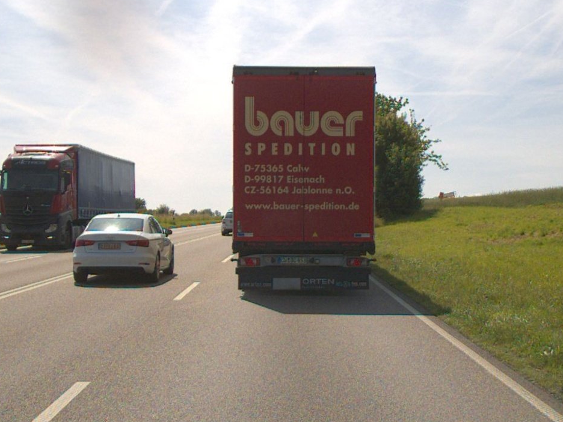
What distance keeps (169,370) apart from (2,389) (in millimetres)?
1645

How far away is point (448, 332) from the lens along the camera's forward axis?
12201 mm

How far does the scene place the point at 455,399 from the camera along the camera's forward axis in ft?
25.9

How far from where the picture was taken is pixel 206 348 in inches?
419

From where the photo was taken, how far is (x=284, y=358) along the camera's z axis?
9.95m

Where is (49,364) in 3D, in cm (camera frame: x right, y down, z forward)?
(-227, 144, 953)

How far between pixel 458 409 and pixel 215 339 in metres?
4.49

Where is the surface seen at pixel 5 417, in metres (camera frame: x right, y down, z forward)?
(-2.02, 1.44, 7.11)

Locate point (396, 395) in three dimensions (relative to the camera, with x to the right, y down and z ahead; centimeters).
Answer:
(95, 146, 806)

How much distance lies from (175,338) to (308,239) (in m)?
5.83

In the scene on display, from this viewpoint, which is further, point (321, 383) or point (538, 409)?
point (321, 383)

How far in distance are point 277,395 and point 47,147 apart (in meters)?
34.9

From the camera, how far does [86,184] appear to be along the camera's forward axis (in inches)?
1628

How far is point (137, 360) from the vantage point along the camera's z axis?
991cm

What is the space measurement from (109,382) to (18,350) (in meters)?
2.33

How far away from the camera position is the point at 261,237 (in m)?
16.9

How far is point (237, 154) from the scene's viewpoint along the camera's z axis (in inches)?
668

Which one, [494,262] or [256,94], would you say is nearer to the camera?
[256,94]

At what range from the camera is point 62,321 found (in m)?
13.1

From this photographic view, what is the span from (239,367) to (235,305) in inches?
242

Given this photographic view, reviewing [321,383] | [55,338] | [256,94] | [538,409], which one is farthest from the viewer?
[256,94]

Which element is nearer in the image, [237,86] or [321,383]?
[321,383]

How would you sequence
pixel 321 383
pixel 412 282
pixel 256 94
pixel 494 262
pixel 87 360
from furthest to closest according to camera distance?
1. pixel 494 262
2. pixel 412 282
3. pixel 256 94
4. pixel 87 360
5. pixel 321 383
